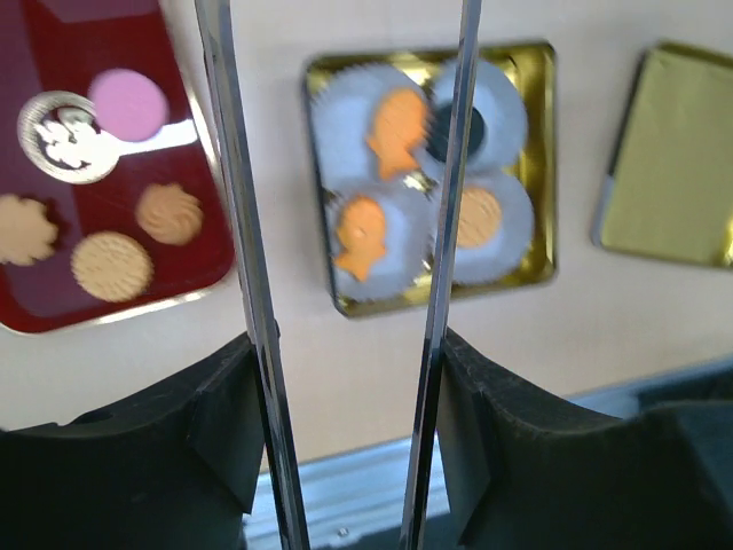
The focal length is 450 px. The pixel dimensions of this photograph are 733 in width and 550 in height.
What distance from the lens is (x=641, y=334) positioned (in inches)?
17.14

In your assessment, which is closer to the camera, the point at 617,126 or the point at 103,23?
the point at 103,23

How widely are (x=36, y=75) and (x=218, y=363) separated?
0.288m

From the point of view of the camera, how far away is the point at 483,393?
8.5 cm

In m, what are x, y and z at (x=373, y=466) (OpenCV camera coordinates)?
(0.004, 0.169, 0.406)

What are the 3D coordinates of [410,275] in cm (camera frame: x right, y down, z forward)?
(3.1, -0.4, 34.3)

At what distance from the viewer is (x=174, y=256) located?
1.049ft

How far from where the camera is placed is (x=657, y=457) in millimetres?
38

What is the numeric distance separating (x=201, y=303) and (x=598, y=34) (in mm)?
374

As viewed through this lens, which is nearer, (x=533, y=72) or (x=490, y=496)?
(x=490, y=496)

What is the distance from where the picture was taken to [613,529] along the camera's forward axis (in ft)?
0.147

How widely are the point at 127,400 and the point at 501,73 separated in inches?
12.73

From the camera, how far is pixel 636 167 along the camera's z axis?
0.385m

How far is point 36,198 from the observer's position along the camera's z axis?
29.4 centimetres

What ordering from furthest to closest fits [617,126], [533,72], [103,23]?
[617,126]
[533,72]
[103,23]

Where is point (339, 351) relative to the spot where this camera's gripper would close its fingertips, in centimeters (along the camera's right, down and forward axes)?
(-1.9, 4.1, 22.2)

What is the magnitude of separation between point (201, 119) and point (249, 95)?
0.037 metres

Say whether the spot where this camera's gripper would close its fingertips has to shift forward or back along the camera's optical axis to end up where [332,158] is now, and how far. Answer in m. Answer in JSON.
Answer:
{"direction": "forward", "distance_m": 0.166}

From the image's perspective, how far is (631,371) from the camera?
17.52 inches

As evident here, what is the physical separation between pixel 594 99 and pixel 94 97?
0.370 meters

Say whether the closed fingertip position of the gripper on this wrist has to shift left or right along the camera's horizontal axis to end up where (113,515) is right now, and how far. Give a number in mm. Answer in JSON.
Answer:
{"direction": "left", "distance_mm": 28}

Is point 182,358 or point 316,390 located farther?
point 316,390

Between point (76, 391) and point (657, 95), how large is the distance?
522 millimetres

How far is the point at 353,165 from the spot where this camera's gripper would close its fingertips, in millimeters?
200

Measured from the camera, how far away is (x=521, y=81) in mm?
325

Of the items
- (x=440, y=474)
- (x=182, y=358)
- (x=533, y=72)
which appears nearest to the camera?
(x=533, y=72)

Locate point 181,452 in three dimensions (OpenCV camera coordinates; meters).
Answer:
(-0.032, 0.029, 0.075)
